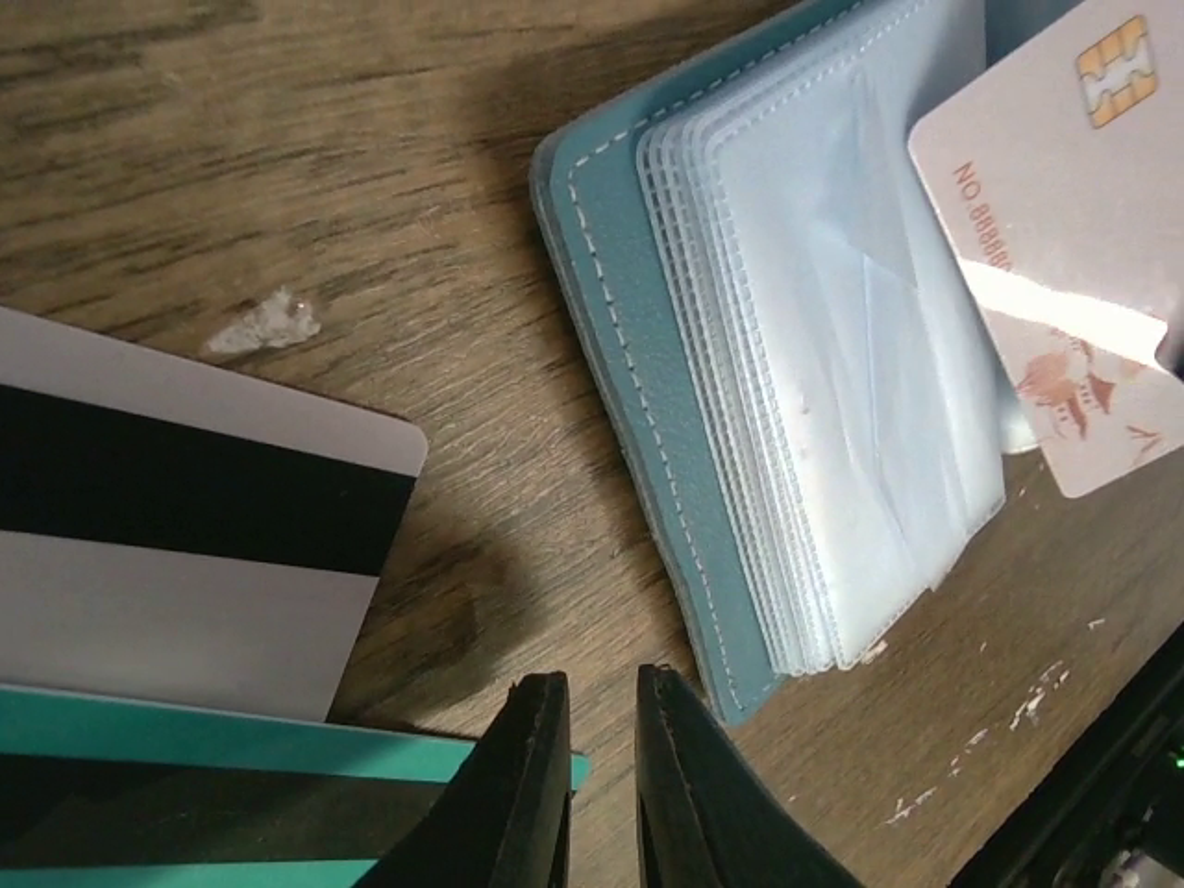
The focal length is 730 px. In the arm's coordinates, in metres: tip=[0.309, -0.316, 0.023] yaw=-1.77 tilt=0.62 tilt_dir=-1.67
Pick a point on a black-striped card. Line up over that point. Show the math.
Black-striped card: pixel (198, 517)
Spot straight below the gripper: (547, 658)
Error right in the image ≈ -0.040 m
Error up in the image ≈ 0.036 m
Image right, in the arm's axes = (cos(yaw), sin(yaw)) = (cos(-1.77), sin(-1.77)) = (-0.198, -0.980)
Image up, in the arm's axes = (-sin(yaw), cos(yaw)) = (0.980, -0.198)
Move = error right × image right + error up × image up = -0.040 × (-0.198, -0.980) + 0.036 × (0.980, -0.198) = (0.043, 0.032) m
New position = tip + move = (0.309, -0.316) + (0.043, 0.032) = (0.352, -0.284) m
Distance to move = √(0.043² + 0.032²) = 0.054 m
Lined up already (within 0.02 m)? 0.054 ≥ 0.02, so no
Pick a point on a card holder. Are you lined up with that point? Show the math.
Card holder: pixel (648, 341)
Spot straight below the gripper: (547, 658)
Error right in the image ≈ 0.009 m
Error up in the image ≈ 0.048 m
Image right, in the arm's axes = (cos(yaw), sin(yaw)) = (cos(-1.77), sin(-1.77)) = (-0.198, -0.980)
Image up, in the arm's axes = (-sin(yaw), cos(yaw)) = (0.980, -0.198)
Move = error right × image right + error up × image up = 0.009 × (-0.198, -0.980) + 0.048 × (0.980, -0.198) = (0.045, -0.018) m
New position = tip + move = (0.309, -0.316) + (0.045, -0.018) = (0.354, -0.334) m
Distance to move = √(0.045² + (-0.018)²) = 0.048 m
Lined up (within 0.02 m)? 0.048 ≥ 0.02, so no
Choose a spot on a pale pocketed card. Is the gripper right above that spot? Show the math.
Pale pocketed card: pixel (1049, 161)
Spot straight below the gripper: (547, 658)
Error right in the image ≈ 0.069 m
Error up in the image ≈ 0.068 m
Image right, in the arm's axes = (cos(yaw), sin(yaw)) = (cos(-1.77), sin(-1.77)) = (-0.198, -0.980)
Image up, in the arm's axes = (-sin(yaw), cos(yaw)) = (0.980, -0.198)
Move = error right × image right + error up × image up = 0.069 × (-0.198, -0.980) + 0.068 × (0.980, -0.198) = (0.053, -0.081) m
New position = tip + move = (0.309, -0.316) + (0.053, -0.081) = (0.362, -0.397) m
Distance to move = √(0.053² + (-0.081)²) = 0.097 m
Lined up (within 0.02 m)? 0.097 ≥ 0.02, so no
